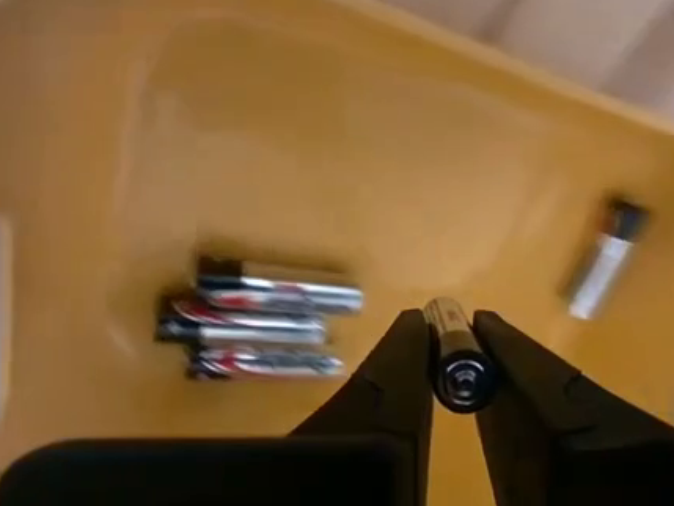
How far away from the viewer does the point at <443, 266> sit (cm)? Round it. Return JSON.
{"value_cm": 17}
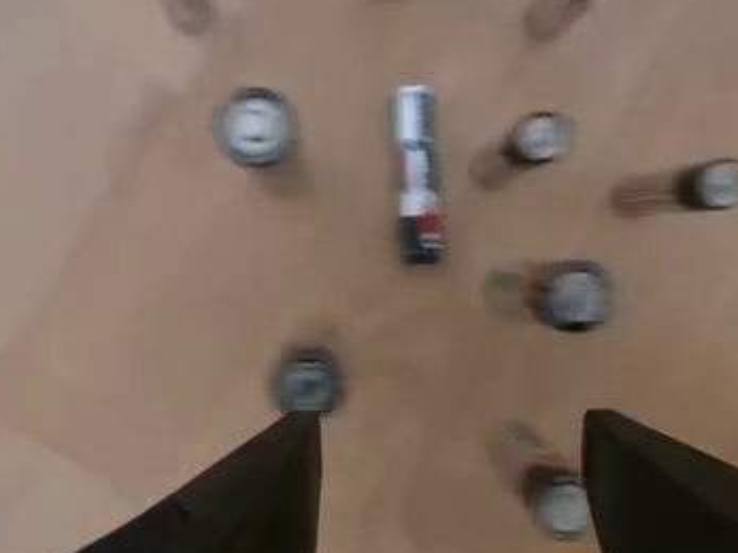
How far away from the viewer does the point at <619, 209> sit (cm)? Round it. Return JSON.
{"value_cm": 18}
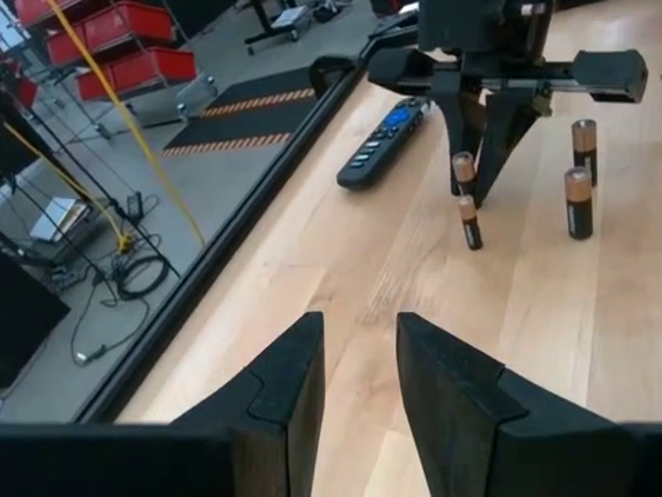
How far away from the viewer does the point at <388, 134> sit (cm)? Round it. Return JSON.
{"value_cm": 43}
